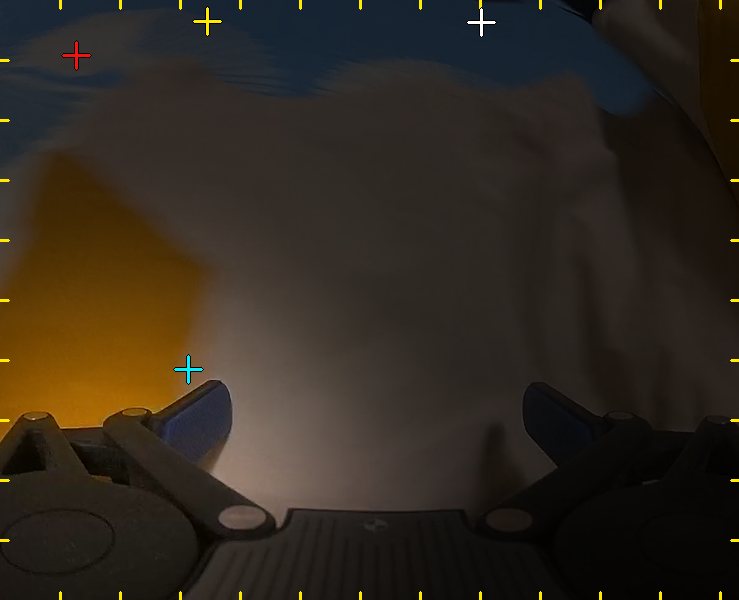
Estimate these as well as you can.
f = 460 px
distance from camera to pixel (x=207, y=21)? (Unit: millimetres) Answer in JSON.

{"value_mm": 368}

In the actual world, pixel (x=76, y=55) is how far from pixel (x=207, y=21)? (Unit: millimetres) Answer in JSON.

{"value_mm": 136}

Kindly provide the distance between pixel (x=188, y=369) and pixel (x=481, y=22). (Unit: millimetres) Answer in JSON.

{"value_mm": 579}

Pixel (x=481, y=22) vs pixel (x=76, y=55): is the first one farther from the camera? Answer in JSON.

{"value": true}

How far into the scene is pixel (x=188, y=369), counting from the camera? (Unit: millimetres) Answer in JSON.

{"value_mm": 179}

